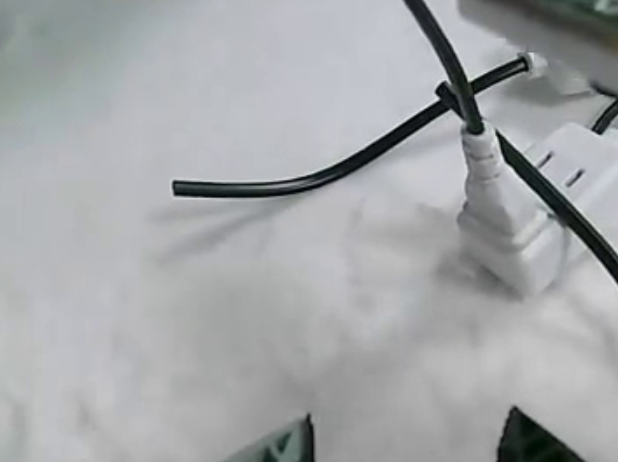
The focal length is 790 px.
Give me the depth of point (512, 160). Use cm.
Around 21.6 cm.

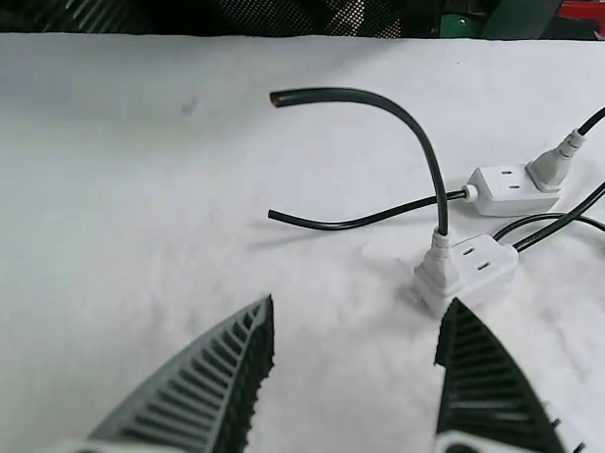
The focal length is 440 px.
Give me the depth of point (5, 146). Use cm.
Around 34.5 cm.

